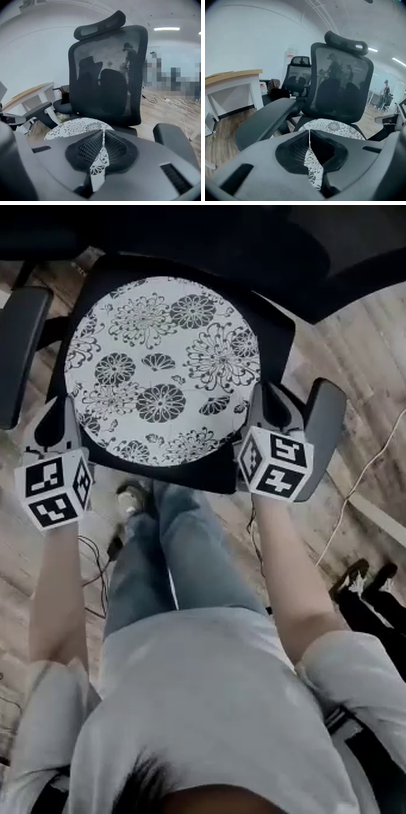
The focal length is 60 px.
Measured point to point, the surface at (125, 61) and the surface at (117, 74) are 6.7 cm apart.
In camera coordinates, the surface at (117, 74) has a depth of 23.9 cm.
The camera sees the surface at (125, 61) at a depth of 20.9 cm.
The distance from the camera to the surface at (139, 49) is 16.8 cm.
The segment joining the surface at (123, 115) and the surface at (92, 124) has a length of 17.8 cm.
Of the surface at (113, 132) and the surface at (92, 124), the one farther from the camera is the surface at (92, 124).
